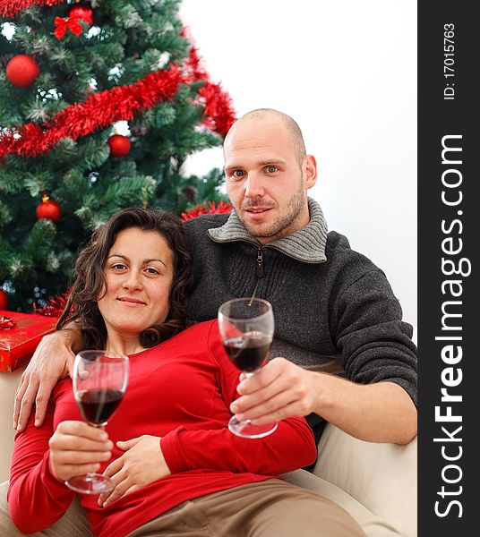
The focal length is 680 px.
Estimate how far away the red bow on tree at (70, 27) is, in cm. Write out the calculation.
Edges: (54, 28), (83, 28)
Real size ≈ 10.1 cm
Apparent size = 83 - 54 = 29 px
Distance = focal length * real size / apparent size = 680 * 10.1 / 29 = 236.8 cm
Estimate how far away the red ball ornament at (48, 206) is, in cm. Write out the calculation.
Edges: (45, 193), (45, 219)
Real size ≈ 9.7 cm
Apparent size = 219 - 193 = 26 px
Distance = focal length * real size / apparent size = 680 * 9.7 / 26 = 253.7 cm
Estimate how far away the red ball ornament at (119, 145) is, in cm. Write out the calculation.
Edges: (119, 134), (119, 158)
Real size ≈ 8.8 cm
Apparent size = 158 - 134 = 24 px
Distance = focal length * real size / apparent size = 680 * 8.8 / 24 = 249.3 cm
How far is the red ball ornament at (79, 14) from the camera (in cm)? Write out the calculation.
Edges: (68, 11), (93, 22)
Real size ≈ 9.6 cm
Apparent size = sqrt((93 - 68)^2 + (22 - 11)^2) = 27 px
Distance = focal length * real size / apparent size = 680 * 9.6 / 27 = 241.8 cm
